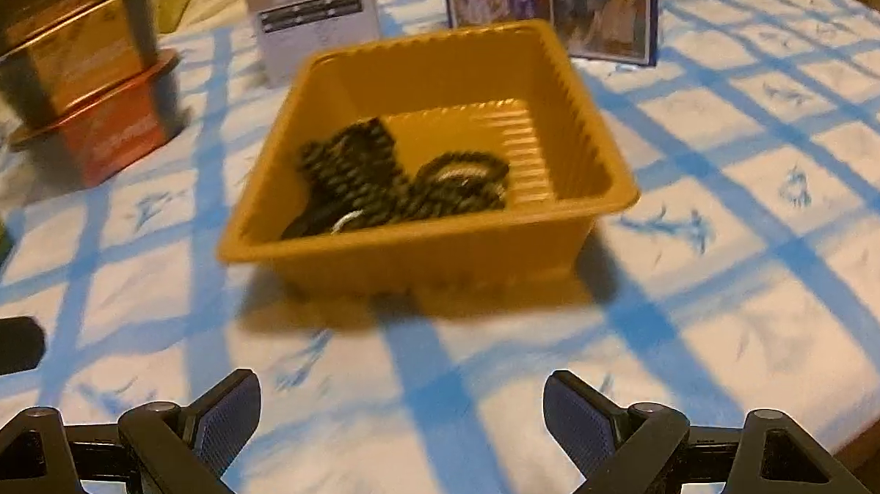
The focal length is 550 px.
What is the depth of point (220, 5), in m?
0.966
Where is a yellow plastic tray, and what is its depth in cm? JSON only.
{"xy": [503, 89], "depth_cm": 45.2}
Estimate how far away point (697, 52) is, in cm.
49.2
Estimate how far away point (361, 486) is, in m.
0.223
